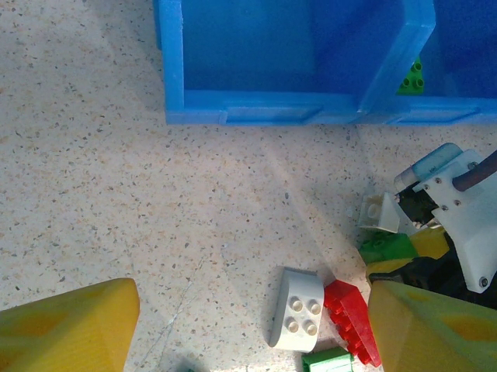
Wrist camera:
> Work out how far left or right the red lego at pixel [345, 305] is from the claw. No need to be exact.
Something like 0.07 meters to the right.
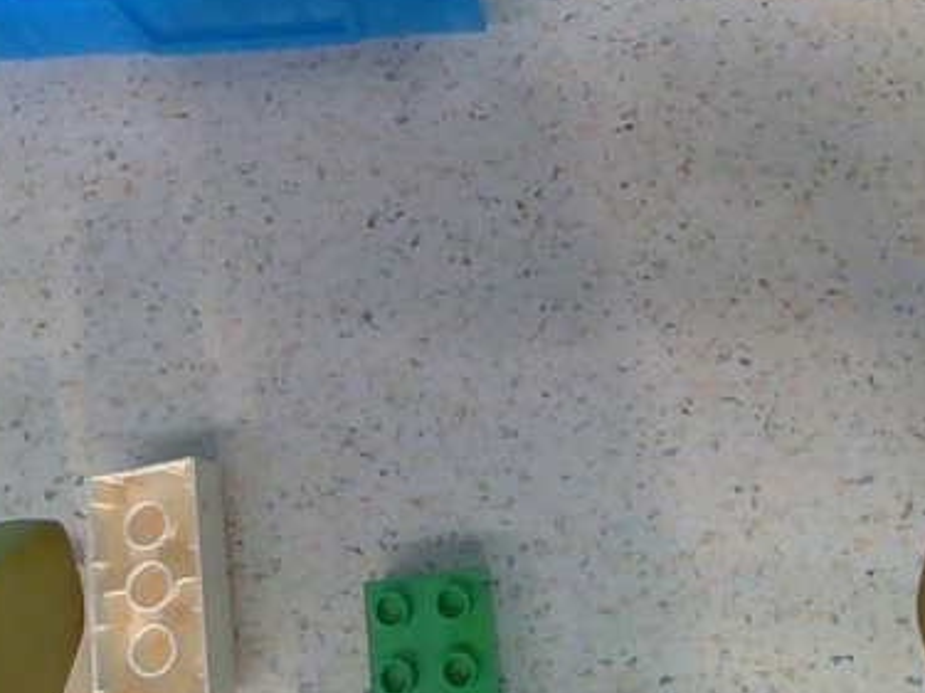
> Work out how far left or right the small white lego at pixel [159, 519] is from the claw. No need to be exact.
Something like 0.09 meters to the left.
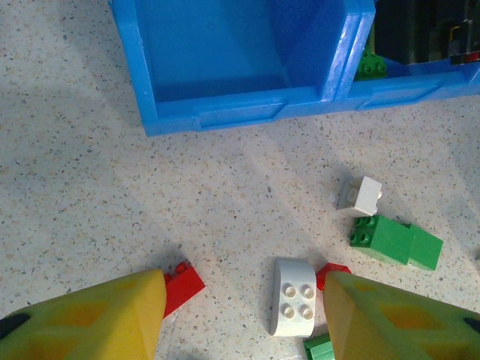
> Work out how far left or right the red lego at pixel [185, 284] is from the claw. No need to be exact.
Something like 0.04 meters to the left.
